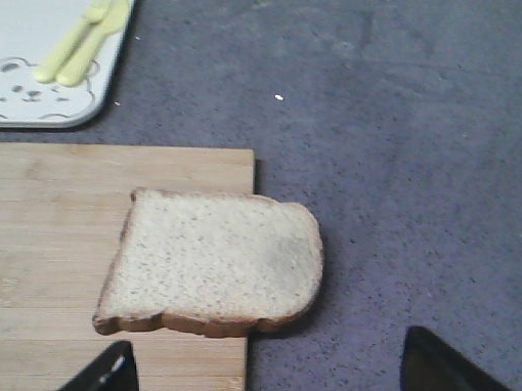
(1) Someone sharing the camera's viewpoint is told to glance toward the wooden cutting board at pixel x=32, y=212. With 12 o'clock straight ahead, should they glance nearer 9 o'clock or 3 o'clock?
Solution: 9 o'clock.
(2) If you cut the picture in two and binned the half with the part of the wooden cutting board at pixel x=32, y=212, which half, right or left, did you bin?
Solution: Left.
